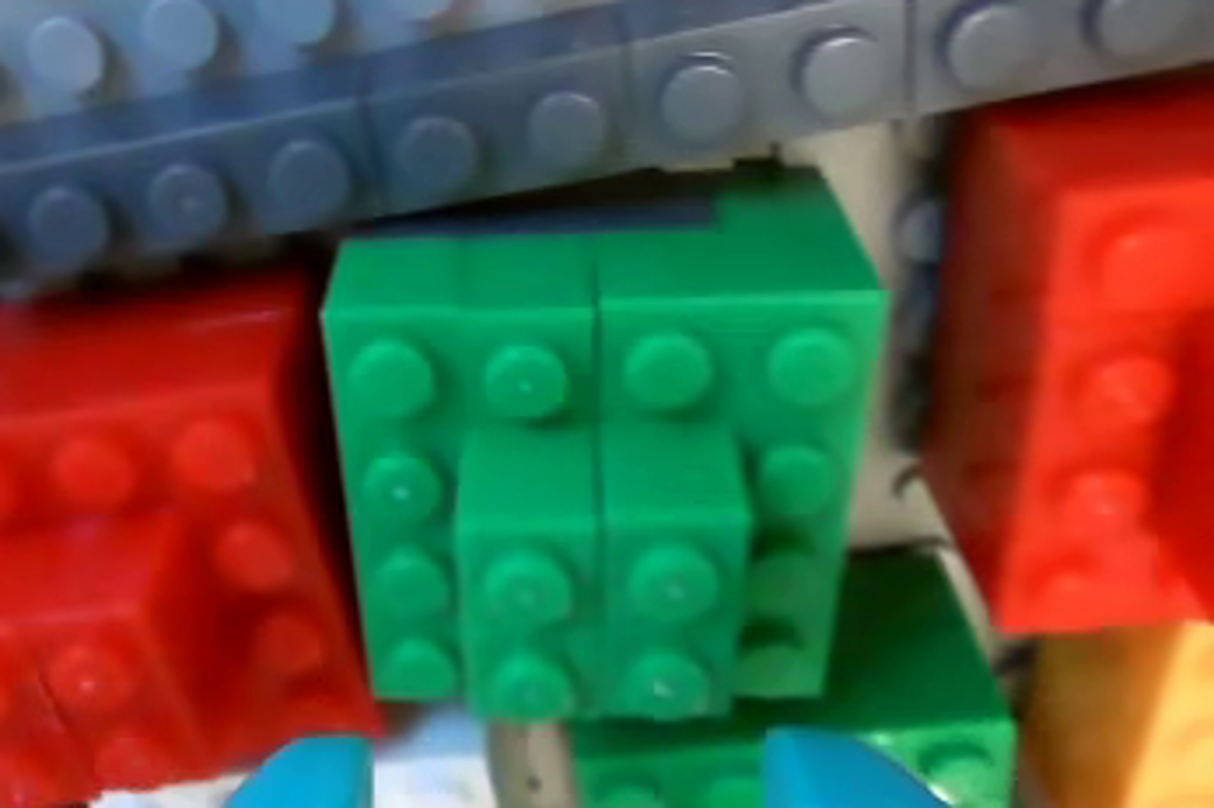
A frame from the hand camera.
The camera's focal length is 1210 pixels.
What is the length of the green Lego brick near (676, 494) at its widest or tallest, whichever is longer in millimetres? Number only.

16

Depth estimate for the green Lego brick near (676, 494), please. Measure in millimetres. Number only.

63

